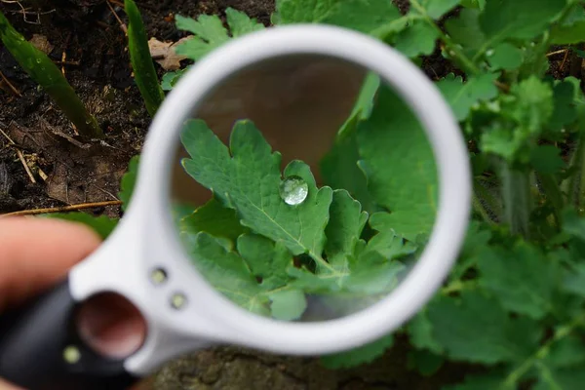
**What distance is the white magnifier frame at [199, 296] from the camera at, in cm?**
26.4 centimeters

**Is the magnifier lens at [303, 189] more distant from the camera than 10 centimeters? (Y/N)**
Y

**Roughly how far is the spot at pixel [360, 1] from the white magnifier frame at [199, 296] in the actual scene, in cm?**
10.2 centimeters

